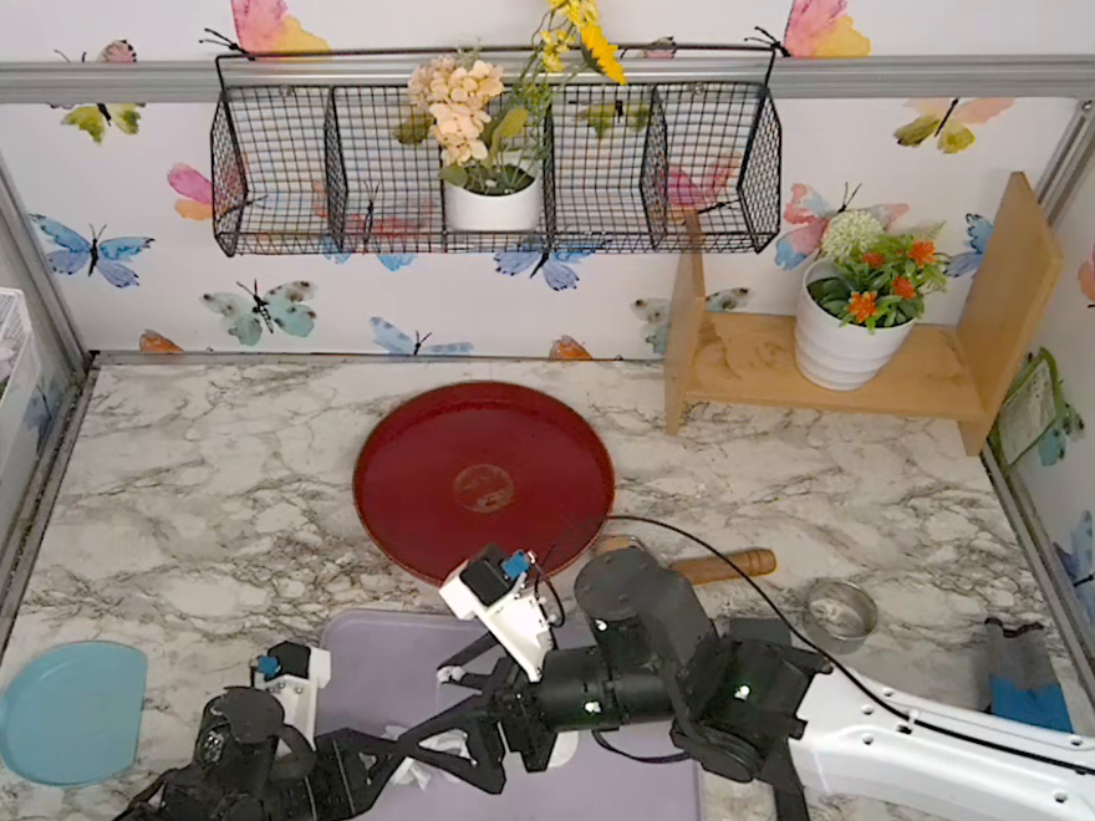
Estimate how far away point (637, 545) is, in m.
1.033
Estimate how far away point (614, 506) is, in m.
1.064
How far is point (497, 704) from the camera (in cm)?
63.0
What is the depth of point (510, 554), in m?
0.644
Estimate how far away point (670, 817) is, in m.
0.856
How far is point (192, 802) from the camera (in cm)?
63.9
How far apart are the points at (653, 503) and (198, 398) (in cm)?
58.4
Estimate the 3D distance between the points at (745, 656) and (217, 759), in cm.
35.8
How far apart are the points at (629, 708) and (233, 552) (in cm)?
56.7
